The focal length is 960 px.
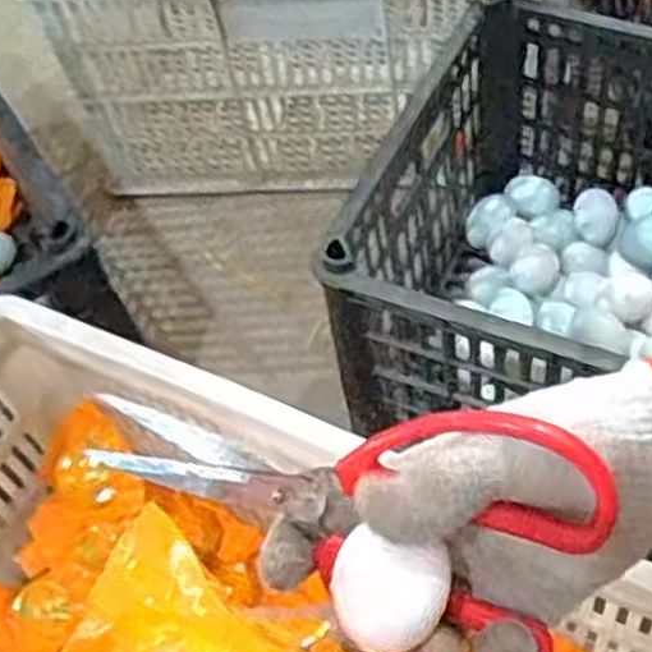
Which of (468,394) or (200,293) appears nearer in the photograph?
(468,394)

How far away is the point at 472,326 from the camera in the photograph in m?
0.589

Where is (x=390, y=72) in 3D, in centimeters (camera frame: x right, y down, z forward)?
(5.8, -22.6, 85.9)

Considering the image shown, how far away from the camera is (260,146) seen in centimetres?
95.0

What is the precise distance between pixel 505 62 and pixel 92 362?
1.396 ft

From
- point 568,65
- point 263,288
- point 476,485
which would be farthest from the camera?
point 263,288

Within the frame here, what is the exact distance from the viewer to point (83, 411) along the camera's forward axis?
2.150ft

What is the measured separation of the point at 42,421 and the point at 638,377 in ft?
1.472

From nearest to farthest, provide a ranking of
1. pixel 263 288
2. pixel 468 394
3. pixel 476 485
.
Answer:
pixel 476 485, pixel 468 394, pixel 263 288

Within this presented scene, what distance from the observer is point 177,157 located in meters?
0.981

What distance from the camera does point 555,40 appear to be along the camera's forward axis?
755 mm

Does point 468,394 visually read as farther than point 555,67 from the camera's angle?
No

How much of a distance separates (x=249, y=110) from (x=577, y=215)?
31.8 centimetres

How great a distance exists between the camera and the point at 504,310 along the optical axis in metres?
0.770

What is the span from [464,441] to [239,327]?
1.961 feet

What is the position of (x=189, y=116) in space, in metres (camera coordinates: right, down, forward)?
(-0.125, -0.195, 0.924)

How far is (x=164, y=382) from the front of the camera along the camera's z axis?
22.14 inches

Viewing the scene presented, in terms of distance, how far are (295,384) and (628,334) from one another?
0.953 feet

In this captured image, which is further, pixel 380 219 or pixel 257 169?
pixel 257 169

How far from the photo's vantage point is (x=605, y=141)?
81.9cm

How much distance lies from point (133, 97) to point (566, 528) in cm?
68.6

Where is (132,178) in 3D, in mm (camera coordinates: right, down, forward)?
(-192, -148, 997)

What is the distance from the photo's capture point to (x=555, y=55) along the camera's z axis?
0.770 m
